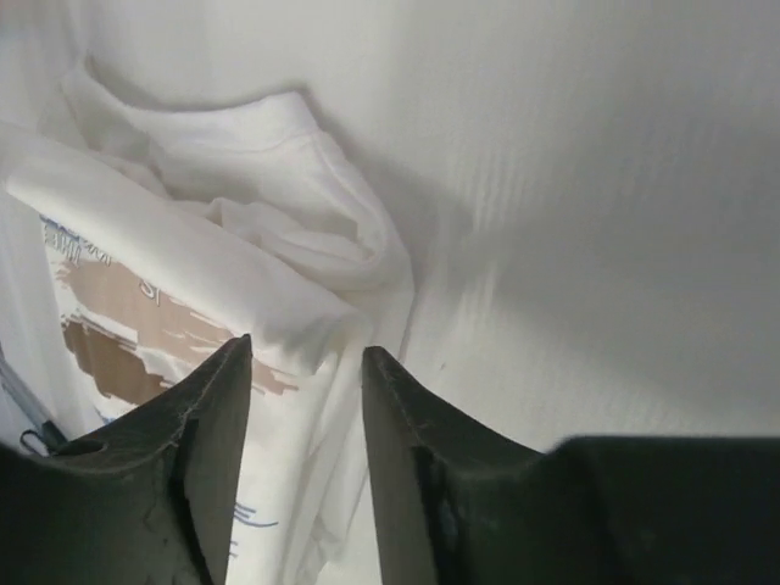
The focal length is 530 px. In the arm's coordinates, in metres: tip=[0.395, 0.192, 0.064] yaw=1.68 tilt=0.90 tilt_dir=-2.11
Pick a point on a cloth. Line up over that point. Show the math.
Cloth: pixel (219, 237)
Where the gripper would land: (397, 310)
Error right in the picture ≈ -0.058 m
Error up in the picture ≈ 0.019 m
Picture right, in the arm's axes = (cos(yaw), sin(yaw)) = (cos(1.68), sin(1.68)) = (-0.109, 0.994)
Picture up, in the arm's axes = (-sin(yaw), cos(yaw)) = (-0.994, -0.109)
Move = error right · picture right + error up · picture up = -0.058 · (-0.109, 0.994) + 0.019 · (-0.994, -0.109) = (-0.013, -0.060) m
Target = tip + move = (0.395, 0.192) + (-0.013, -0.060) = (0.382, 0.132) m
Length of the move = √((-0.013)² + (-0.060)²) = 0.061 m
Lined up before the move (within 0.02 m)? 0.061 ≥ 0.02, so no
